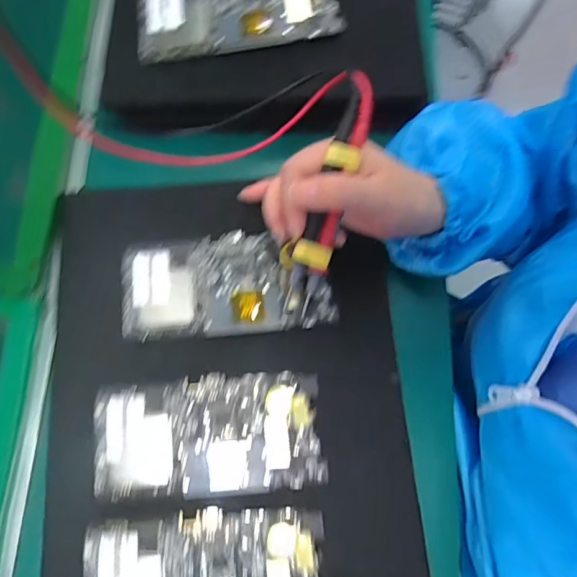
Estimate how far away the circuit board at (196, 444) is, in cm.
31.0
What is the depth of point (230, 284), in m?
0.332
